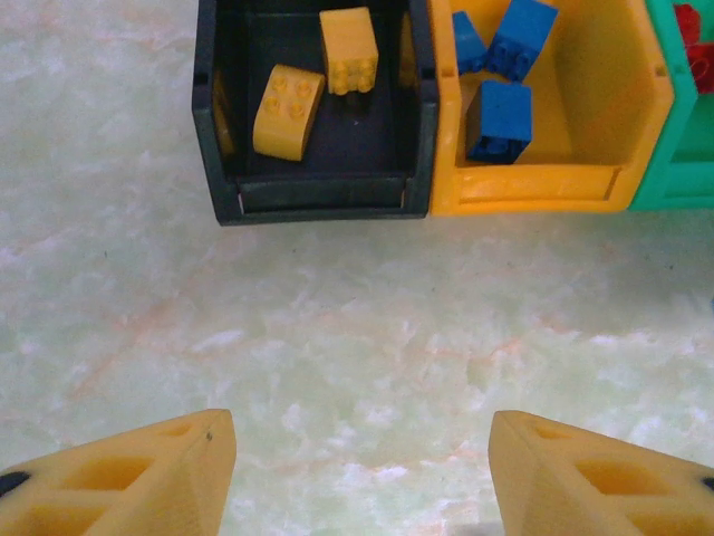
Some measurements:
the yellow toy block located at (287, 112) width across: 3.3 centimetres
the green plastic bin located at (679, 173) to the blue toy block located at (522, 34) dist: 12.9 centimetres
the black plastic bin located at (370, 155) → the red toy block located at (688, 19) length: 24.9 centimetres
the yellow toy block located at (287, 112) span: 5.8 centimetres
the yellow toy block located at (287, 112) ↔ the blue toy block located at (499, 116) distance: 13.0 centimetres
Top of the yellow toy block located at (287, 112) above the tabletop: 2.6 centimetres
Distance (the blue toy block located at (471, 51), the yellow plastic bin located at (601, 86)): 8.6 centimetres
